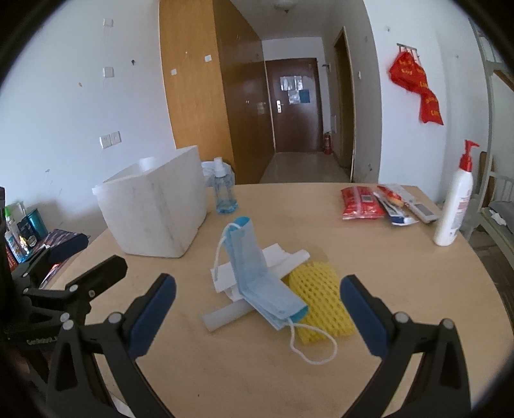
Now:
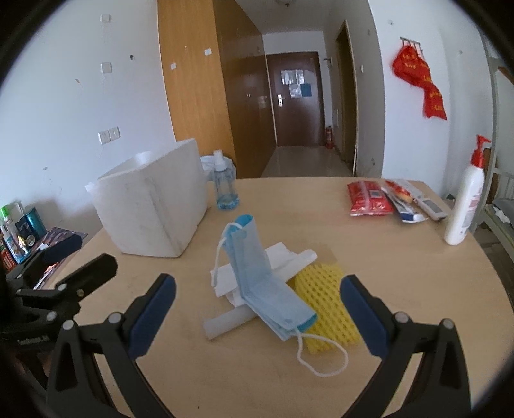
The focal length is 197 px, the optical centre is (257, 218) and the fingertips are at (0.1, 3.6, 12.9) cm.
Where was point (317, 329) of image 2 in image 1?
[308, 321]
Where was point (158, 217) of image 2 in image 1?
[162, 220]
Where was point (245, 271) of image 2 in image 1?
[243, 268]
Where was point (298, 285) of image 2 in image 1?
[292, 281]
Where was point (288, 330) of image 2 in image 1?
[281, 319]
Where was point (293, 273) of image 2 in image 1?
[287, 271]
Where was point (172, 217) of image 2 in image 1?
[175, 220]
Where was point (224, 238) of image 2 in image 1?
[224, 237]
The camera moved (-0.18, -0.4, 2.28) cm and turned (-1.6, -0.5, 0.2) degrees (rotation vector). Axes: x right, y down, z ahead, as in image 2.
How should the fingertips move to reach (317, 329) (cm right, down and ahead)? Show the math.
Same point in image 1: (308, 321)
Lens distortion: too large to triangulate
Depth ≈ 15.6 cm
Right of the camera ≈ 5.6 cm
Down from the camera ≈ 10.2 cm
Offset = (right, down, depth) − fingertips = (5.6, 10.2, 15.6) − (0.1, 3.6, 12.9) = (5.5, 6.6, 2.7) cm
Would the fingertips close on that exact spot? no
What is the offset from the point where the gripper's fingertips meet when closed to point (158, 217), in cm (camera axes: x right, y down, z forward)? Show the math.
Same point in image 1: (162, 220)
Lens distortion: small
Corrected for the turn = (162, 220) rotated by (1.6, 0.5, -0.2) degrees = (164, 215)
Shift in x = 164 − 158 = 6 px, too small to triangulate
Depth ≈ 25.8 cm
Right of the camera ≈ -14.3 cm
Down from the camera ≈ -0.2 cm
Offset = (right, down, depth) − fingertips = (-14.3, -0.2, 25.8) − (0.1, 3.6, 12.9) = (-14.4, -3.8, 12.9) cm
Would the fingertips close on that exact spot? no
